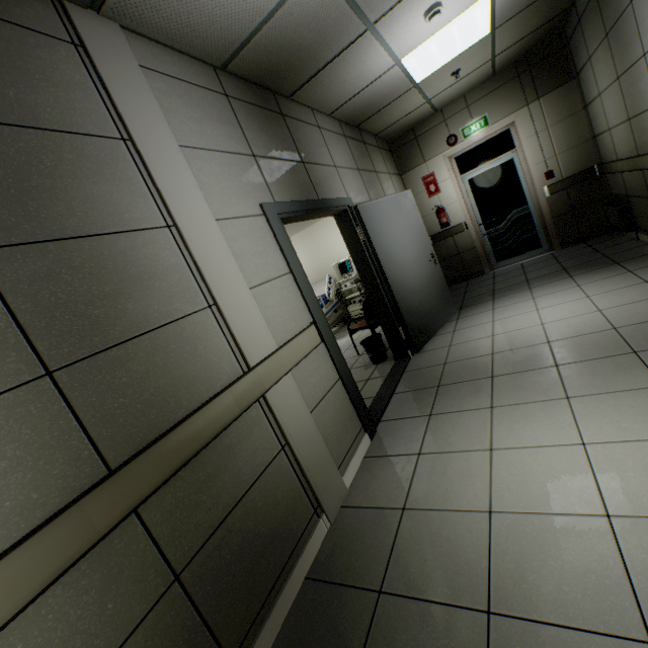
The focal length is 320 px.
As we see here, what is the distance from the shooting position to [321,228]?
8062mm

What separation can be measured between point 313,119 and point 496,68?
147 inches

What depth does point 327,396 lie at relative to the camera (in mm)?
2553

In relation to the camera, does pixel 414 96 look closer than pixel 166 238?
No

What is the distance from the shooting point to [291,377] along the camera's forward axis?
222cm

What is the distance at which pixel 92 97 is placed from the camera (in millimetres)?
1640

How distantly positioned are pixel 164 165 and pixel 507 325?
12.6 ft

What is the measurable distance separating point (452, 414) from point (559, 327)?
5.35 feet

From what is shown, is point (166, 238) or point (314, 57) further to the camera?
point (314, 57)

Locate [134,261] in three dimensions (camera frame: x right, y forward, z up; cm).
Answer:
(-92, 158, 30)

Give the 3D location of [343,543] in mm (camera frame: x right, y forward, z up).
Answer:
(120, 1966, -1330)

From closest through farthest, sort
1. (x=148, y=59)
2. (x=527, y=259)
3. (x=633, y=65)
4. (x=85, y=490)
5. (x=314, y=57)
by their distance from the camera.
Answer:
(x=85, y=490), (x=148, y=59), (x=314, y=57), (x=633, y=65), (x=527, y=259)

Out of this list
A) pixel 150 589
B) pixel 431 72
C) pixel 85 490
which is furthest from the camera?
pixel 431 72

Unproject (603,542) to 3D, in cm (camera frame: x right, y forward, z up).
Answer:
(120, 139, -94)

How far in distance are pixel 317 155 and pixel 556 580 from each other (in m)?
3.90

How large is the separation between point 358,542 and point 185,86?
3154 millimetres

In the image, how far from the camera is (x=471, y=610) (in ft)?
4.48

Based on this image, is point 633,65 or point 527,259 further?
point 527,259

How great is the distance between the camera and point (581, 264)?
479 centimetres

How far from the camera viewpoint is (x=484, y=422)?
8.00ft

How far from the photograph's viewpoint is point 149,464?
4.38 ft

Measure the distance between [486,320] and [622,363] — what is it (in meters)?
1.99

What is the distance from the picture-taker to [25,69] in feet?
4.66
